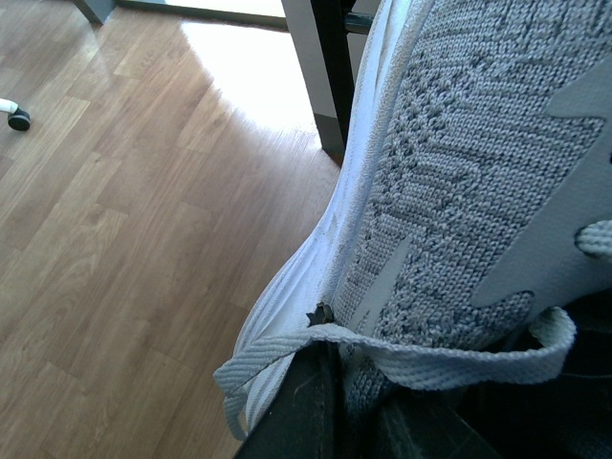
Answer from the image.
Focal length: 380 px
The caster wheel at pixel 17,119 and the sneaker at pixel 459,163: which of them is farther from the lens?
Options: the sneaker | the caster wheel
the caster wheel
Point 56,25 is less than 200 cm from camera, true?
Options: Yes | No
Yes
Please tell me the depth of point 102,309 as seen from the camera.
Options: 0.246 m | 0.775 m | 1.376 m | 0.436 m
0.775 m
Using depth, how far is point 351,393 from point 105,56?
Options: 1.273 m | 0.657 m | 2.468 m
1.273 m
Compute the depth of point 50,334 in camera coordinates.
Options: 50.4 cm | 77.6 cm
77.6 cm
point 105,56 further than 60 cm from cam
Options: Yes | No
Yes
